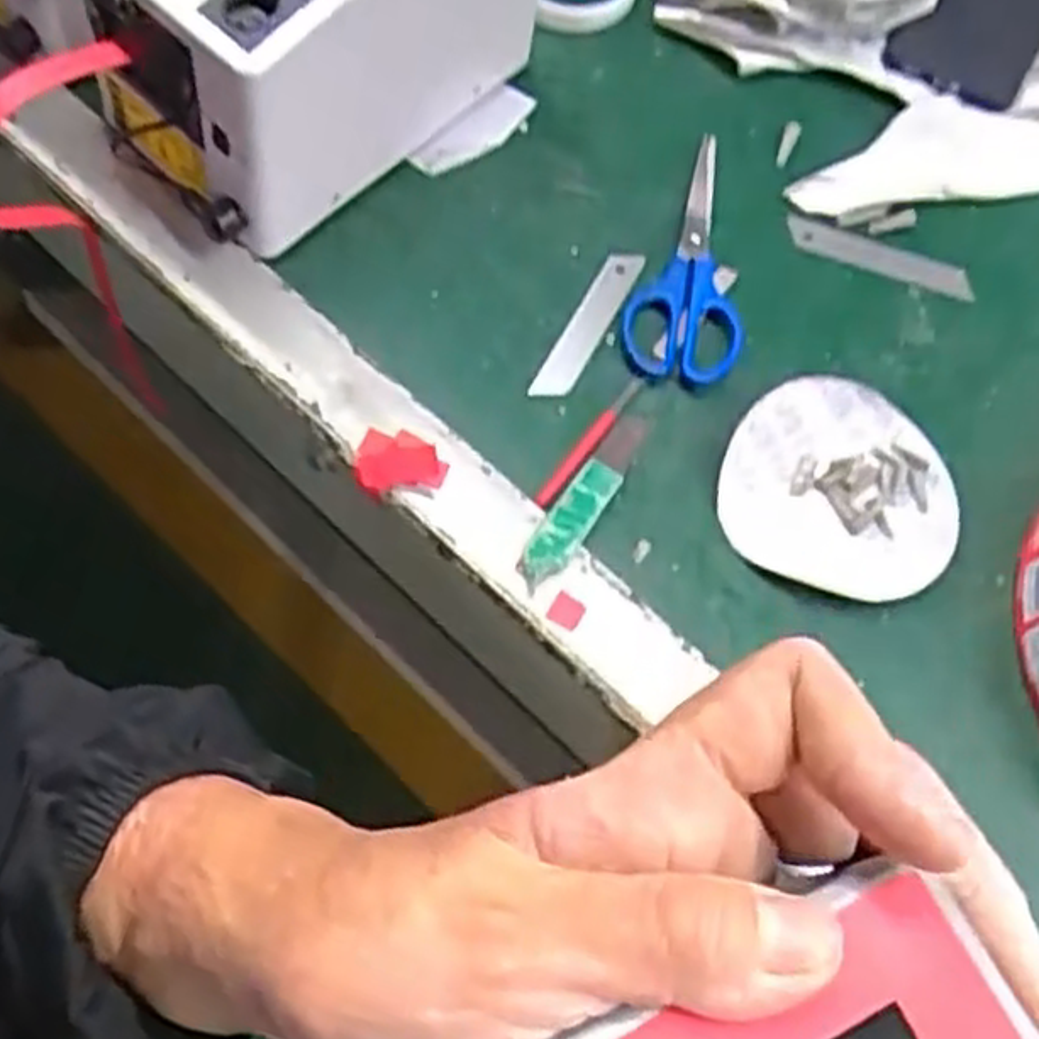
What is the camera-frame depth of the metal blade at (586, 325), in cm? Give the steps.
Edges: (632, 254), (544, 397)
True size parallel to the image plane ≈ 8.9 cm
Size in pixels = sqrt((632 - 544)^2 + (397 - 254)^2) = 168 px
Focal length ≈ 1160 px
Depth = focal length * true size / size in pixels = 1160 * 8.9 / 168 = 61.5 cm
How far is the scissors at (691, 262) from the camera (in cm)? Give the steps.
Edges: (702, 139), (733, 364)
True size parallel to the image plane ≈ 12.4 cm
Size in pixels = sqrt((733 - 702)^2 + (364 - 139)^2) = 227 px
Depth = focal length * true size / size in pixels = 1160 * 12.4 / 227 = 63.4 cm
